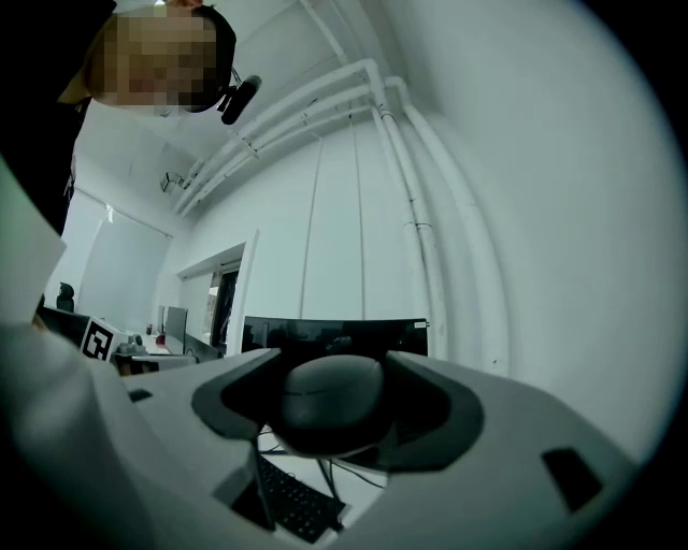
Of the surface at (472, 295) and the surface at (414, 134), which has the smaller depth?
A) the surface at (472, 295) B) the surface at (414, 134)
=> A
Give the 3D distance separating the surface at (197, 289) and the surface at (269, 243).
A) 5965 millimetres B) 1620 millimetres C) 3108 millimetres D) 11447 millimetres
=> B
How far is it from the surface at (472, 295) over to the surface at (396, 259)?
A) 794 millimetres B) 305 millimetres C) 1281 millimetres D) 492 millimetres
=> B
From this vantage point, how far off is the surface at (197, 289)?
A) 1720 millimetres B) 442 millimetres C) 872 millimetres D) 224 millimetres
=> A
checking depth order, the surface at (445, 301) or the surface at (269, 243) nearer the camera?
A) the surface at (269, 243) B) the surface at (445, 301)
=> B
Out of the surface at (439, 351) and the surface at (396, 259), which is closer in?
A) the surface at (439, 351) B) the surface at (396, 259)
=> A
